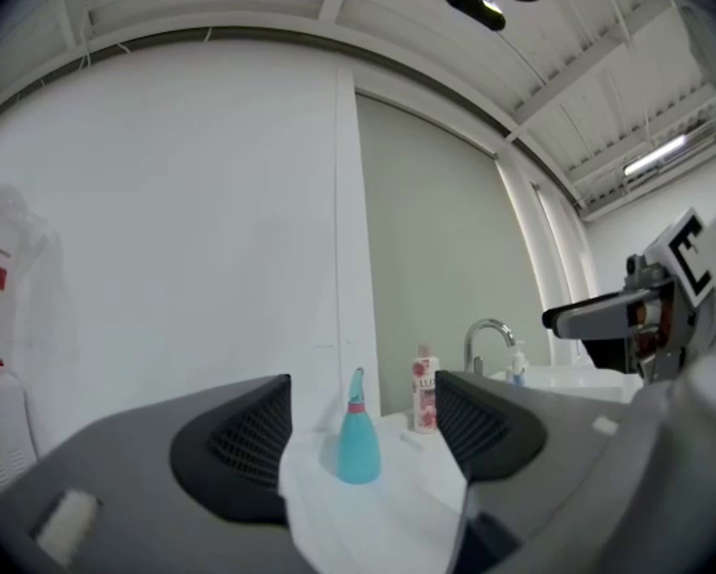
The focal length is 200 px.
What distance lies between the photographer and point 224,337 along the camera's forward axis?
0.37 m

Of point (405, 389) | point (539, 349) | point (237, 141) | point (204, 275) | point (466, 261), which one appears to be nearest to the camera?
point (204, 275)

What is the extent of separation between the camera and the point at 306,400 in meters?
0.40

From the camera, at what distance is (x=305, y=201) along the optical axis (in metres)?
0.51

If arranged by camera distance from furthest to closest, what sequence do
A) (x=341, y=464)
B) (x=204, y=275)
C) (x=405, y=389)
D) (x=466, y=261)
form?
(x=466, y=261) > (x=405, y=389) > (x=204, y=275) > (x=341, y=464)

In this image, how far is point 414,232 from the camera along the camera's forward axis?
33.32 inches

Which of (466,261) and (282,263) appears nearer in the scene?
(282,263)

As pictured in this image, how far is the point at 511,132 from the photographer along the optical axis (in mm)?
1377

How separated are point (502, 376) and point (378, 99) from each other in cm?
175.4

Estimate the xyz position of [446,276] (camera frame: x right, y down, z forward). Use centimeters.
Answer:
(39.5, -4.6, 85.1)

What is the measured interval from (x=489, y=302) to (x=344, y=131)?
1.04 meters

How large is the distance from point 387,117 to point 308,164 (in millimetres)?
956

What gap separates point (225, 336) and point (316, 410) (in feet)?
0.82

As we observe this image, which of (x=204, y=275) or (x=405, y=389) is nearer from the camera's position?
(x=204, y=275)

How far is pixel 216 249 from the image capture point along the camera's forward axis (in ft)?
1.31

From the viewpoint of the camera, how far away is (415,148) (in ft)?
3.45

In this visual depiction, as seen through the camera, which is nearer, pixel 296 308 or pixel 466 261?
pixel 296 308

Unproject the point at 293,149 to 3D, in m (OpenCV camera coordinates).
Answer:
(-0.204, -0.429, 0.537)

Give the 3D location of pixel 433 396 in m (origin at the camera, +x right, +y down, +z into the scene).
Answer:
(0.169, 0.249, 0.410)

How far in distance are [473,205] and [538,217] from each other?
767 millimetres

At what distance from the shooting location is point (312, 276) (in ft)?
1.53

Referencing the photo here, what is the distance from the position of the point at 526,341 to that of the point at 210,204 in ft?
5.37

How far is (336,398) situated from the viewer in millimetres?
418
